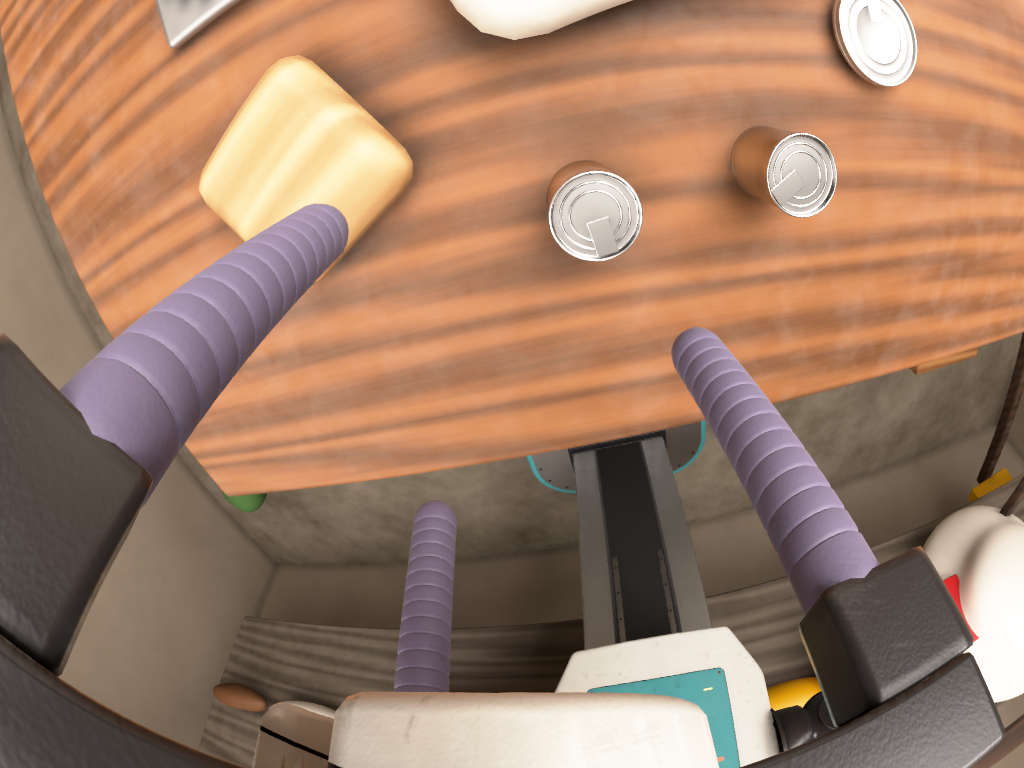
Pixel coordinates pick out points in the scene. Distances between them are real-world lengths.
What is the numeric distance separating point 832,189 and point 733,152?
7.8 centimetres

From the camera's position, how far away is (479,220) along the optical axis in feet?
1.025

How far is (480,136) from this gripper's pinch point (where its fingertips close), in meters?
0.217

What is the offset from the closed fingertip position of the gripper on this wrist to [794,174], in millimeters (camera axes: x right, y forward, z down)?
(188, 80, -131)

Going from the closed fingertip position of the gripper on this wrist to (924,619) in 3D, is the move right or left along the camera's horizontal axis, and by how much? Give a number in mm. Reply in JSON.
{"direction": "right", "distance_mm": 75}

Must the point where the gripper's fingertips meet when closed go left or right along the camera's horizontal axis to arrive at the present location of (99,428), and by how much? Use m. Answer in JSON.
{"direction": "left", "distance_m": 0.033}

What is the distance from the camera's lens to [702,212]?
0.973ft

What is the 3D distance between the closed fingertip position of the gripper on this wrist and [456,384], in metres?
0.263

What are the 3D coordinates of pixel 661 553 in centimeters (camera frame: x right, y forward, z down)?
(31.0, 83.7, 35.1)

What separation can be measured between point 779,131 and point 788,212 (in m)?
0.056

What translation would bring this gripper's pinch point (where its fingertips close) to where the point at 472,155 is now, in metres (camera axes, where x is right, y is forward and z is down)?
(-0.020, 0.143, -0.159)

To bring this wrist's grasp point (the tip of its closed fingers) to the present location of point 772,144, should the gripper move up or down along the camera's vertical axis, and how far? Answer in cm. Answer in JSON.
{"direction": "up", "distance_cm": 14.8}

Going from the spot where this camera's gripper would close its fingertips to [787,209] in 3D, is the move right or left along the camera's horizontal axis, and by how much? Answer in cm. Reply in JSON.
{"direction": "right", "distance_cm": 18.9}

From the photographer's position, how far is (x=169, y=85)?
0.234 m

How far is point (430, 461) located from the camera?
0.460 metres

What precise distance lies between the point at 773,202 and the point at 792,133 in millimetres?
49

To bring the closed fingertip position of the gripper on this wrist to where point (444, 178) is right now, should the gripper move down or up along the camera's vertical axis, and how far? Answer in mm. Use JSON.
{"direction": "up", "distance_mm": 146}

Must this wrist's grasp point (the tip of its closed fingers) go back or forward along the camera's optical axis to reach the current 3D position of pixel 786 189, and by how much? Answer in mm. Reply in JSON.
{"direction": "forward", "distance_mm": 86}

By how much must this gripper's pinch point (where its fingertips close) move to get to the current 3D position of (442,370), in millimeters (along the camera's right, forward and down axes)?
(-54, 251, -9)

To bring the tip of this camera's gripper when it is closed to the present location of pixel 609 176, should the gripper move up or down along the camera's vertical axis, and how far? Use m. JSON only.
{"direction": "up", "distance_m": 0.120}
